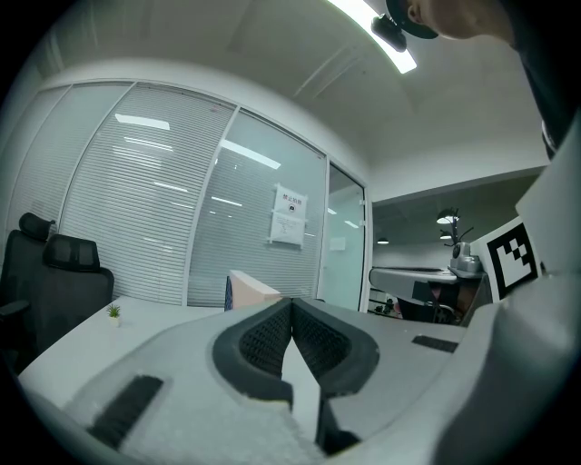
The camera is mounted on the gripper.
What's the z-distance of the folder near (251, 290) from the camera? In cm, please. 26.9 cm
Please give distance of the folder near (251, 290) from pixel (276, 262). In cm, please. 79.6 cm
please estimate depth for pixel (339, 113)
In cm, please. 180.3 cm
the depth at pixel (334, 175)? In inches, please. 65.8 in
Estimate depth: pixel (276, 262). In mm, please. 1056 mm
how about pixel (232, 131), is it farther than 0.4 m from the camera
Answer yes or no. Yes
